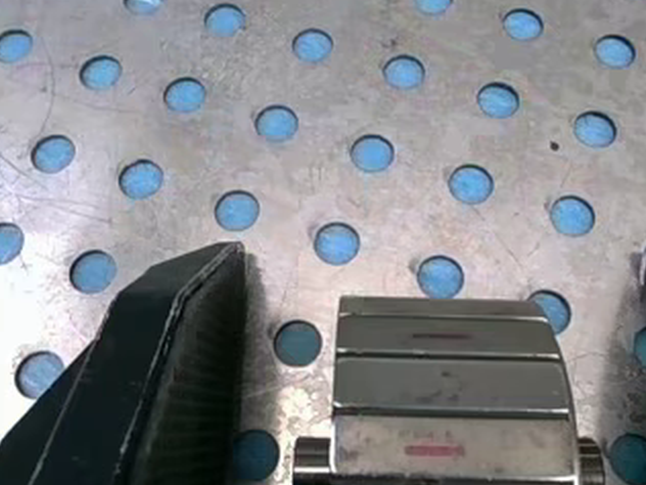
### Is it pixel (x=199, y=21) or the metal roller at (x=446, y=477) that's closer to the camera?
the metal roller at (x=446, y=477)

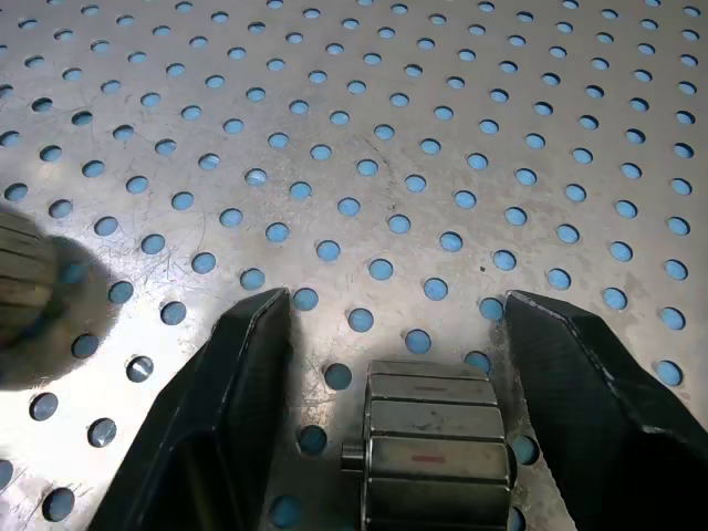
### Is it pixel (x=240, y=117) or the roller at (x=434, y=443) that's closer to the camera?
the roller at (x=434, y=443)

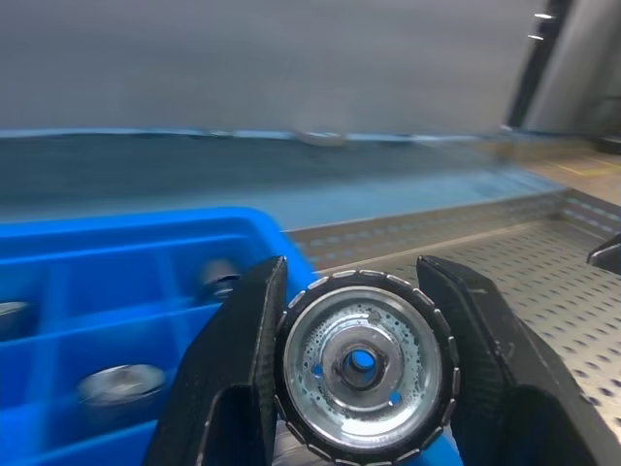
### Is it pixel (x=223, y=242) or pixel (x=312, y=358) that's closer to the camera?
pixel (x=312, y=358)

